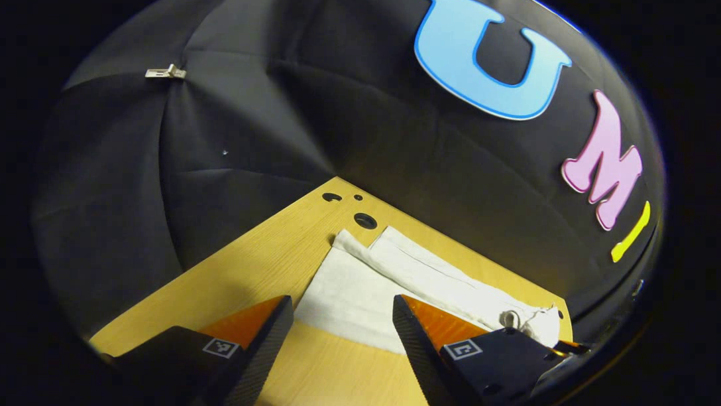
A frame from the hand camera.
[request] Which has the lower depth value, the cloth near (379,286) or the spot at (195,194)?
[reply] cloth near (379,286)
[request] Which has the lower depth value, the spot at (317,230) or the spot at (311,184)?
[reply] spot at (317,230)
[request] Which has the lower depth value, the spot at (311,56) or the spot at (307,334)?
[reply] spot at (307,334)
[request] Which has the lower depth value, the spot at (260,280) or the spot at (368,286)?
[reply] spot at (260,280)
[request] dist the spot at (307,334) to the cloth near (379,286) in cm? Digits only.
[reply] 14.8
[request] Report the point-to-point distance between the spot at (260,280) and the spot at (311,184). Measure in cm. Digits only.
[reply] 38.6
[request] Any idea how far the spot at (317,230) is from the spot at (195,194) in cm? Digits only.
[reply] 36.8
